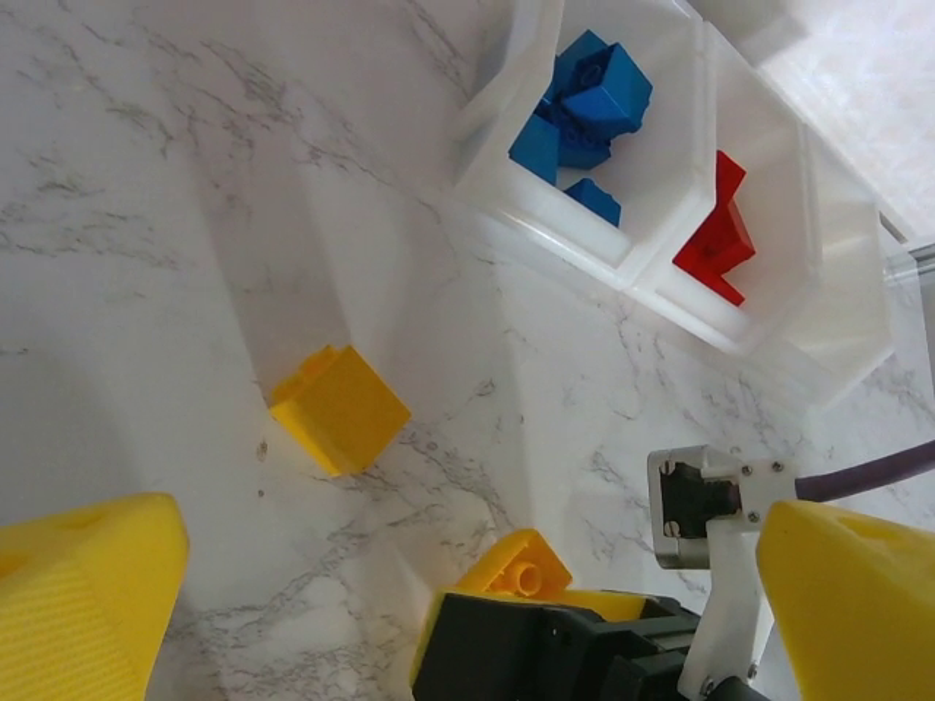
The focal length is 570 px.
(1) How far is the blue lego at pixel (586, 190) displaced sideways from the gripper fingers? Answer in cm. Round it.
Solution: Right: 6 centimeters
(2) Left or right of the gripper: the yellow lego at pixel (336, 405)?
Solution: Left
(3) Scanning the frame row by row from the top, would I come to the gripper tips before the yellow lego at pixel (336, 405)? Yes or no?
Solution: No
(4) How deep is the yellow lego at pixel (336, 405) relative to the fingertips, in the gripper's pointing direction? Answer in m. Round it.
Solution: 0.11 meters
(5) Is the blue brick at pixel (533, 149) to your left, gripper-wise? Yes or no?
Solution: No
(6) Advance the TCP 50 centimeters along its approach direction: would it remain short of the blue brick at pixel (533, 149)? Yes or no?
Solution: No
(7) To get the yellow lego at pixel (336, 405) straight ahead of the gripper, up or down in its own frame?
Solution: Down
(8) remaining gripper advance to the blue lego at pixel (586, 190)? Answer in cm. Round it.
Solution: 26 centimeters
